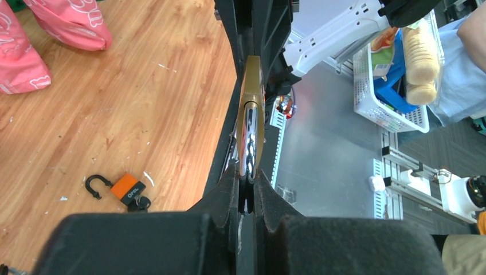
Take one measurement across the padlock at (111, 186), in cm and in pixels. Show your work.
True size ≈ 11.1 cm
Edge pixels: (89, 177), (150, 201)
Size in pixels = sqrt((150 - 89)^2 + (201 - 177)^2) = 66 px
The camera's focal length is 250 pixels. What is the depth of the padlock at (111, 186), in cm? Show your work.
Distance = focal length * true size / size in pixels = 250 * 11.1 / 66 = 42.0 cm
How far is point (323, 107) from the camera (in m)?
0.766
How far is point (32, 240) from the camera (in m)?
0.373
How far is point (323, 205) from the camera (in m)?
0.636
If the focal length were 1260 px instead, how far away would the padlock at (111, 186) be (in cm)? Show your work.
Distance = focal length * true size / size in pixels = 1260 * 11.1 / 66 = 211.9 cm
